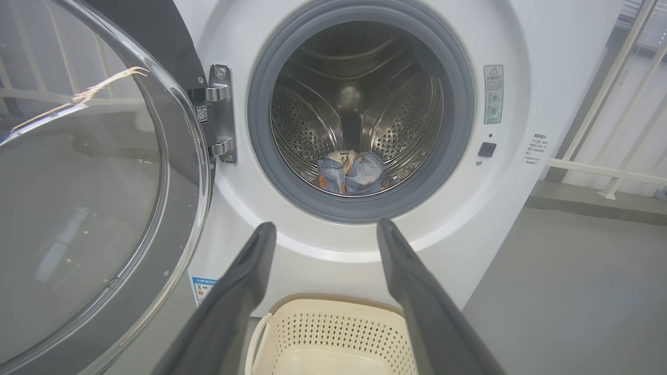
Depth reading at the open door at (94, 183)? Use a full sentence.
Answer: The estimated depth of the open door at (94, 183) from the camera is 8.0 inches.
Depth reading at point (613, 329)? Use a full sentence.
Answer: The estimated depth of point (613, 329) from the camera is 25.4 inches.
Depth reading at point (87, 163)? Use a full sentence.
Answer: The estimated depth of point (87, 163) from the camera is 7.6 inches.
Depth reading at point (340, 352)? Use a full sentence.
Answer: The estimated depth of point (340, 352) from the camera is 20.9 inches.
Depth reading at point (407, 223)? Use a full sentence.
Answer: The estimated depth of point (407, 223) from the camera is 18.0 inches.
